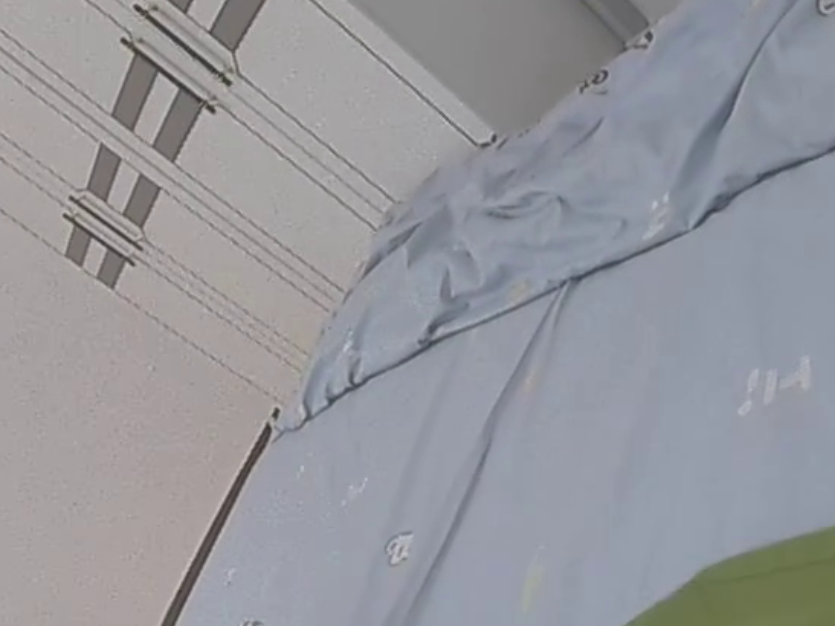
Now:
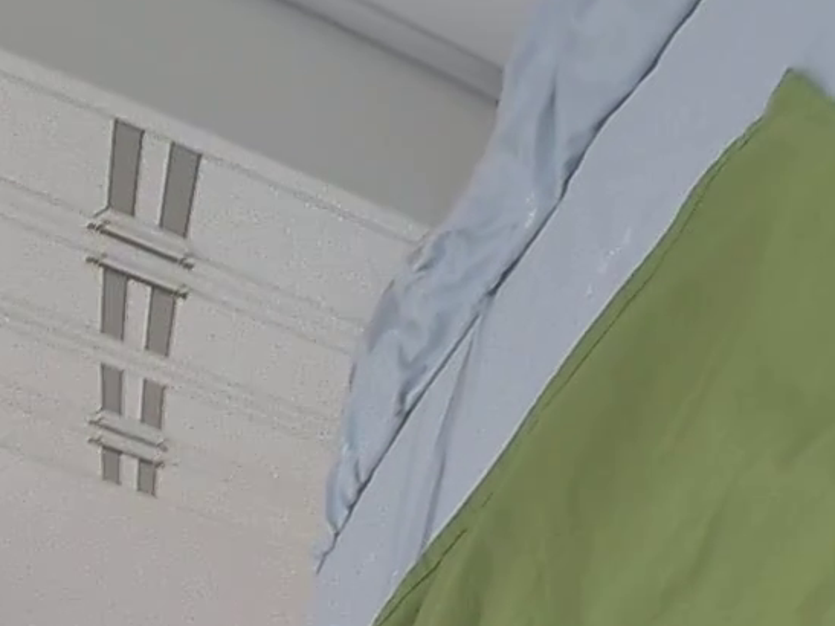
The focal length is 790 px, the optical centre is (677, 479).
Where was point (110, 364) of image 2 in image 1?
[110, 148]
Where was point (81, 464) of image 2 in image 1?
[48, 235]
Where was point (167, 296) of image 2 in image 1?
[193, 102]
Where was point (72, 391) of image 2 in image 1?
[61, 161]
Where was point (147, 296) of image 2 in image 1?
[172, 95]
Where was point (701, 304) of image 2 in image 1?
out of view
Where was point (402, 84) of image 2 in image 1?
out of view
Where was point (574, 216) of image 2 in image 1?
[715, 268]
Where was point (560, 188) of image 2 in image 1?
[698, 216]
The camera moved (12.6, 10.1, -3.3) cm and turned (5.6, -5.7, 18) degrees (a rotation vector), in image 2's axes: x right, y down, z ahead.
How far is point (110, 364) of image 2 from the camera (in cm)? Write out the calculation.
Match in image 1: (110, 148)
Lens distortion: too large to triangulate
Depth ≈ 174.0 cm
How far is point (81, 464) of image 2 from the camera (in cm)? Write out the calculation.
Match in image 1: (48, 235)
Lens distortion: too large to triangulate
Depth ≈ 210.8 cm
